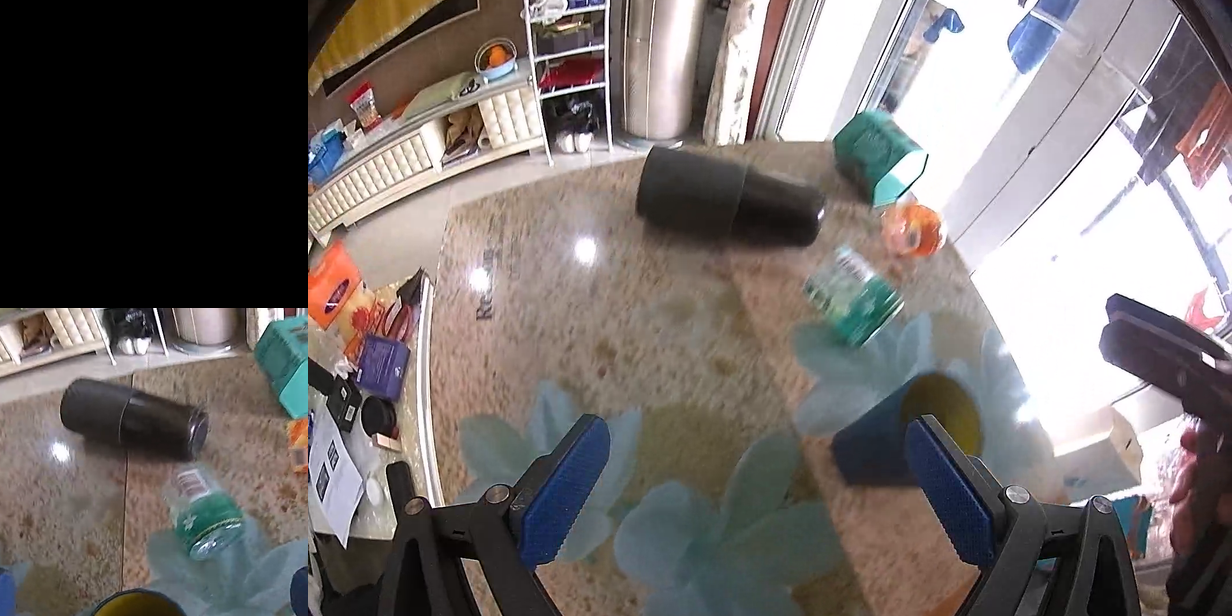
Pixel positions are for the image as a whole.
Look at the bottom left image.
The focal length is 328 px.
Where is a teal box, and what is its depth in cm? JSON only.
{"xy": [303, 371], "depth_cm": 32.8}
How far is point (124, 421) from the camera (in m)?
0.367
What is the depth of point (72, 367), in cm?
210.7
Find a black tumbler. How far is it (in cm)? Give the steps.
Location: (134, 428)
Edge pixels: (124, 450), (141, 391)
Apparent size = √((141 - 124)² + (450 - 391)²) = 61 px
Physical size ≈ 7.3 cm
Distance = focal length × physical size / apparent size = 328 × 7.3 / 61 = 39.3 cm
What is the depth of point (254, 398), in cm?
42.9
